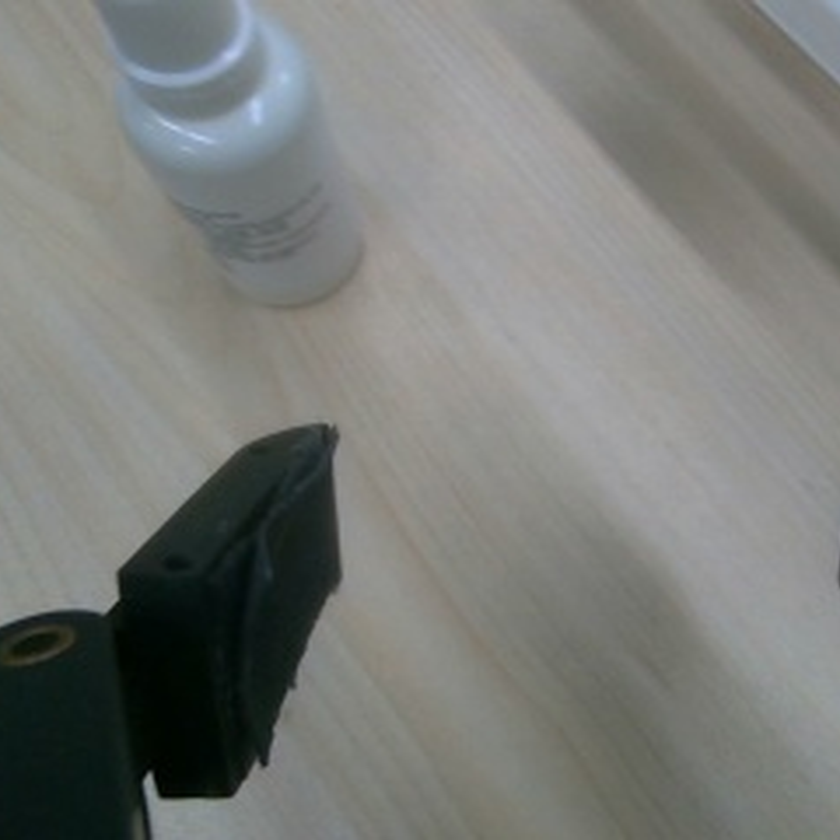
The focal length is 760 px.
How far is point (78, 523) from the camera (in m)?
0.145
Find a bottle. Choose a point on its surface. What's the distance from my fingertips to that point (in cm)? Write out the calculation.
Where the fingertips would meet: pixel (580, 464), depth: about 11.2 cm
Bottle: pixel (239, 162), depth: about 11.3 cm
Ahead = object depth - fingertip depth = 11.3 - 11.2 = 0.1 cm
Right of the fingertips: about -5.1 cm
Down from the fingertips: about -4.5 cm
Distance = sqrt(ahead^2 + right^2 + down^2) = sqrt(0.1^2 + (-5.1)^2 + (-4.5)^2) = 6.8 cm
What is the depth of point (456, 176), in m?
0.169
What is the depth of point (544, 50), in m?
0.179
